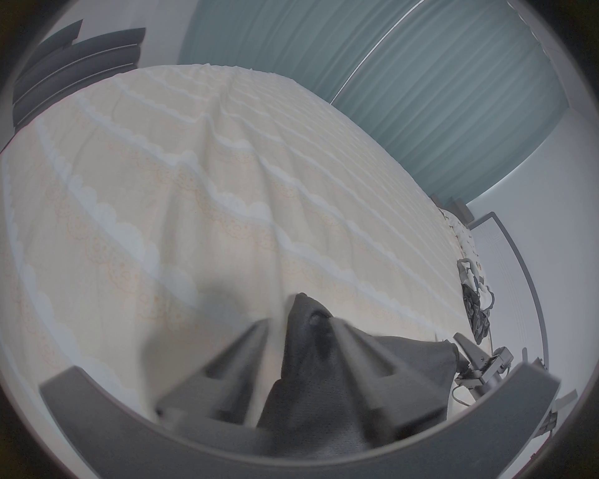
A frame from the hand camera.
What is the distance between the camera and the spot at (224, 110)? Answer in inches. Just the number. 7
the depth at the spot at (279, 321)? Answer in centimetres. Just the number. 10
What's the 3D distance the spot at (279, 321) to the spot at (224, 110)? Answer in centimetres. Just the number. 28
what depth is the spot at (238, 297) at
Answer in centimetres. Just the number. 9
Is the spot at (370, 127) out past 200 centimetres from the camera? no
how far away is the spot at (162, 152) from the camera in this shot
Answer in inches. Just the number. 4
